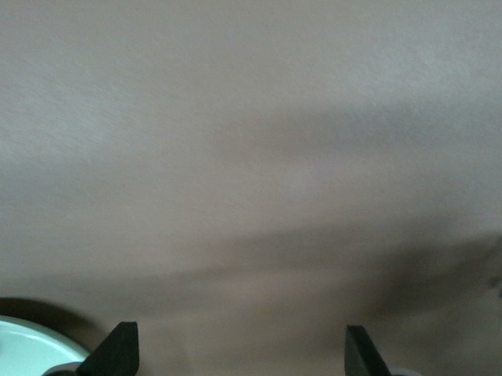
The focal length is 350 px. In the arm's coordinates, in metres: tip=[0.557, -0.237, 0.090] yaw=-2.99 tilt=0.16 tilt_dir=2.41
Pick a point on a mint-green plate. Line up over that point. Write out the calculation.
Mint-green plate: at (18, 349)
Going straight down, the gripper lands at: (237, 270)
Error right in the image: about -0.159 m
Error up in the image: about -0.050 m
Image right, in the arm's axes = (cos(yaw), sin(yaw)) = (cos(-2.99), sin(-2.99)) = (-0.989, -0.151)
Image up, in the arm's axes = (-sin(yaw), cos(yaw)) = (0.151, -0.989)
Move = error right * image right + error up * image up = -0.159 * (-0.989, -0.151) + (-0.050) * (0.151, -0.989) = (0.150, 0.073) m
Goal = tip + move = (0.557, -0.237) + (0.150, 0.073) = (0.707, -0.164) m
Length of the move = sqrt(0.150^2 + 0.073^2) = 0.167 m
Lined up before the move (within 0.02 m)? 0.167 >= 0.02, so no
